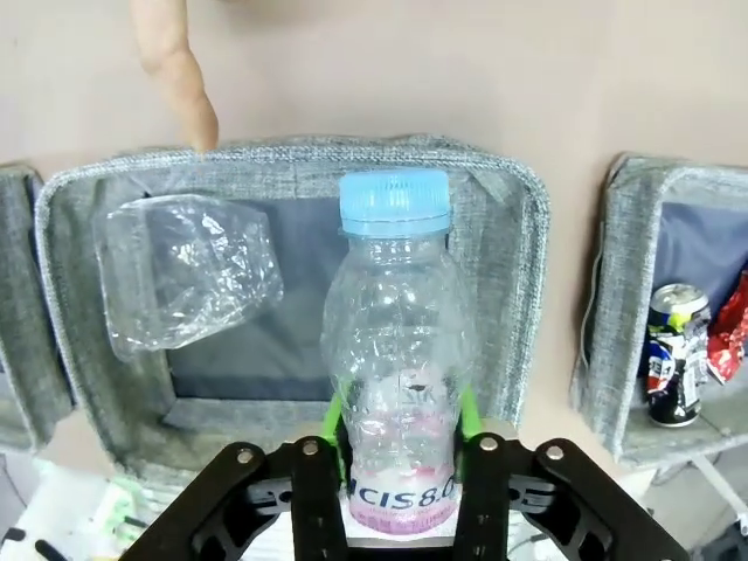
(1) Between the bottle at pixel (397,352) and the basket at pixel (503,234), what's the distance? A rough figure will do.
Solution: That's roughly 0.17 m.
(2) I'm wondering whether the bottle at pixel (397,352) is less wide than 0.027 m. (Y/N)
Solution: N
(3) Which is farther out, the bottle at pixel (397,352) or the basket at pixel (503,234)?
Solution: The basket is further away.
